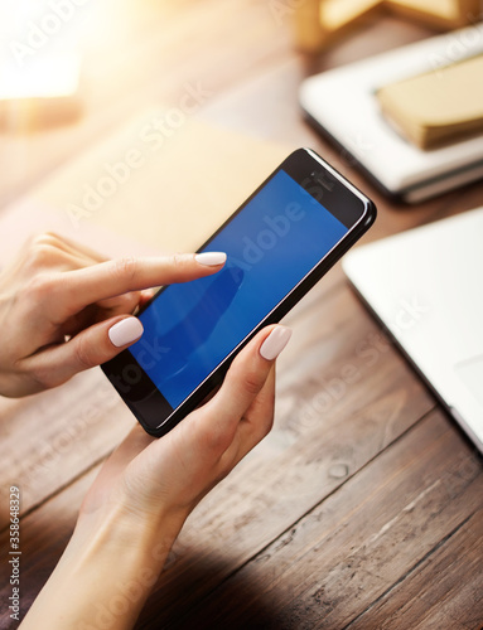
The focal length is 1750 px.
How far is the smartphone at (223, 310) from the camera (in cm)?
78.9
